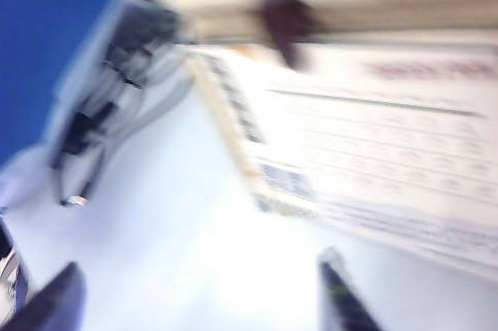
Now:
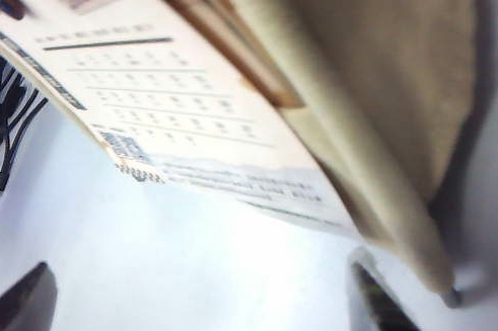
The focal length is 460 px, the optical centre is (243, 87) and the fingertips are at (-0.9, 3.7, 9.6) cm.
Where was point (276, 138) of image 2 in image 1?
out of view
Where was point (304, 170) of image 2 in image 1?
out of view
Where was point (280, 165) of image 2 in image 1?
out of view
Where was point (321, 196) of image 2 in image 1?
out of view
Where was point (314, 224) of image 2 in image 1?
out of view
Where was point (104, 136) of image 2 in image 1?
[267, 168]
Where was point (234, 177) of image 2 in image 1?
[427, 226]
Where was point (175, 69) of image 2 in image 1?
[448, 134]
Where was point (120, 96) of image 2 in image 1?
[334, 141]
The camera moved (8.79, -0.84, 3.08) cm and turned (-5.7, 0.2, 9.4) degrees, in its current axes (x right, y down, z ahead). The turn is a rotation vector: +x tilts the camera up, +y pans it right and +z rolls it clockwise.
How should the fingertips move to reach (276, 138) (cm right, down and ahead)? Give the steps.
In image 1: out of view, so can't triangulate
Depth by eye ≈ 12.6 cm
Right of the camera = (x − centre x) × depth ÷ focal length = (276 − 243) × 12.6 ÷ 460 = 0.9 cm
Down from the camera = (y − centre y) × depth ÷ focal length = (138 − 87) × 12.6 ÷ 460 = 1.4 cm
From the fingertips = (right, down, depth) − fingertips = (0.9, 1.4, 12.6) − (-0.9, 3.7, 9.6) = (1.8, -2.3, 3.0) cm
Between the fingers? no
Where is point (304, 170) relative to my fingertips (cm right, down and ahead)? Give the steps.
In image 1: out of view, so can't triangulate
Depth by eye ≈ 13.0 cm
Right of the camera = (x − centre x) × depth ÷ focal length = (304 − 243) × 13.0 ÷ 460 = 1.7 cm
Down from the camera = (y − centre y) × depth ÷ focal length = (170 − 87) × 13.0 ÷ 460 = 2.3 cm
From the fingertips = (right, down, depth) − fingertips = (1.7, 2.3, 13.0) − (-0.9, 3.7, 9.6) = (2.6, -1.4, 3.4) cm
Between the fingers? no
